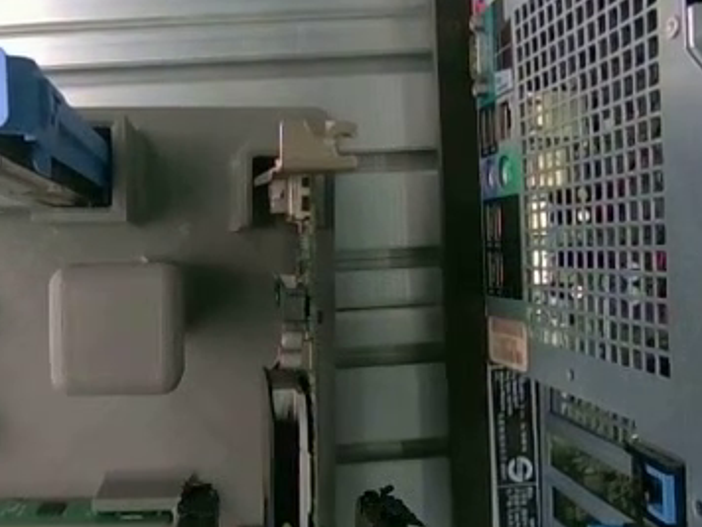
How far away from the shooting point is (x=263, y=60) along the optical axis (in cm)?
31.6

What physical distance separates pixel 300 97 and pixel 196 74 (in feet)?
0.143

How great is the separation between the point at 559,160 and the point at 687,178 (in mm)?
67

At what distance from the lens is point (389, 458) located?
326mm

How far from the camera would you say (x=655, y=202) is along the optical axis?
0.191 m

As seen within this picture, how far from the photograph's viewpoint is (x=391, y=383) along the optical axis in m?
0.326

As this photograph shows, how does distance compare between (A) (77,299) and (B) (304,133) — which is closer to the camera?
(A) (77,299)

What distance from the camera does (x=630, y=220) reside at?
20.3 centimetres

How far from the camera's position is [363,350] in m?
0.324

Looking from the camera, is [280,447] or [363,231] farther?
[363,231]

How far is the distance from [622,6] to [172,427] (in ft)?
0.711

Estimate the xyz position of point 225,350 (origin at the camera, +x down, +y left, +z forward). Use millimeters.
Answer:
(35, 51, 310)

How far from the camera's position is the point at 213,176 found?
0.308 m

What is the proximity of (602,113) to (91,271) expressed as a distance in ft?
0.453

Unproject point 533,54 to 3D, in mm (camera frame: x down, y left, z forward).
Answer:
(-66, -57, 256)

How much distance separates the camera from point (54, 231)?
29.7 centimetres

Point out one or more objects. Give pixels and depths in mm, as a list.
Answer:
- open computer case (649, 190): 193 mm
- gpu (290, 447): 237 mm
- green memory stick (0, 514): 281 mm
- holder (127, 170): 268 mm

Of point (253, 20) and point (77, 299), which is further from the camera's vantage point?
point (253, 20)
